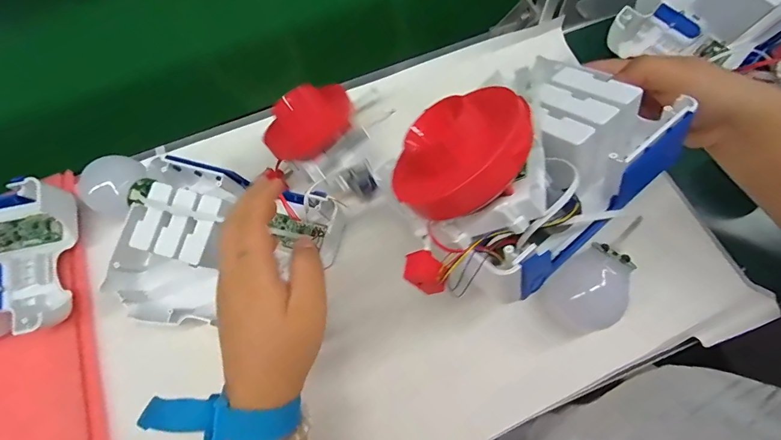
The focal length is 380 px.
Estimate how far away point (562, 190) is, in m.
0.20
